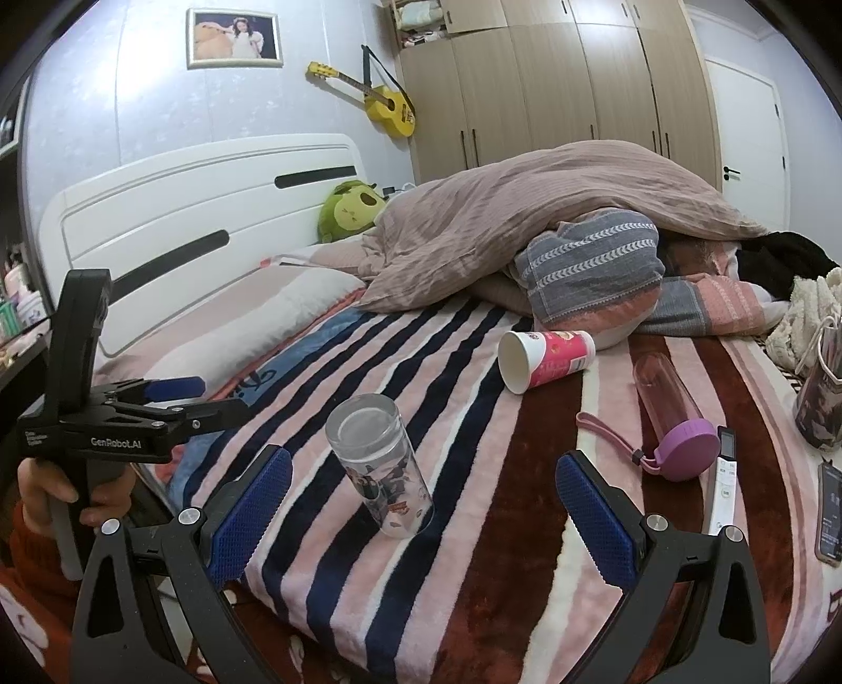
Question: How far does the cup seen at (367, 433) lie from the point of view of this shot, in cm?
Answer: 22.5 cm

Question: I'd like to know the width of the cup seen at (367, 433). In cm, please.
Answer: 5.2 cm

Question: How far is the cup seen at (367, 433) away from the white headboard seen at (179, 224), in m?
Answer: 0.956 m

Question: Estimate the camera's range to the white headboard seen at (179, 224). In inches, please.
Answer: 28.0 in

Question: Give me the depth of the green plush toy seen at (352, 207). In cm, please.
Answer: 121.6 cm

